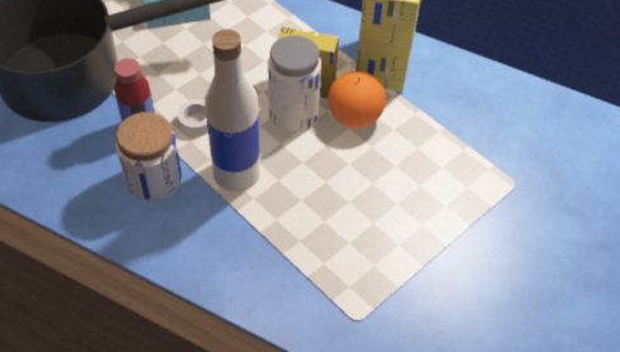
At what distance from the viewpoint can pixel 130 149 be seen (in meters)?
0.941

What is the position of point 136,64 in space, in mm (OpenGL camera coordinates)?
(-209, 134, -992)

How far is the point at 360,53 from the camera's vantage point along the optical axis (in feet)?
3.569

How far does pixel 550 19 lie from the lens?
92.89 inches

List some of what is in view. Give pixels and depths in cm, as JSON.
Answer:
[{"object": "pot", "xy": [60, 39], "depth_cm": 116.9}, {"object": "jar", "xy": [149, 157], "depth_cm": 94.4}, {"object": "bottle", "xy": [131, 89], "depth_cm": 99.8}]

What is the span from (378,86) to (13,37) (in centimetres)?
51.0

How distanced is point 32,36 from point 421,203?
59.4cm

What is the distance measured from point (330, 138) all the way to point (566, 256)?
1.063 ft

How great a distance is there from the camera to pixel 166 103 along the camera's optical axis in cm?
110.7

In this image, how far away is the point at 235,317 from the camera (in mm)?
924

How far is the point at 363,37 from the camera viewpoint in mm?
1065

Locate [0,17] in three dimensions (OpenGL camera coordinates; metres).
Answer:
(-0.415, 0.213, -1.097)

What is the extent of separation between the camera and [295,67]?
3.251 feet

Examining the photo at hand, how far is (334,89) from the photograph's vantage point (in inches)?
41.49
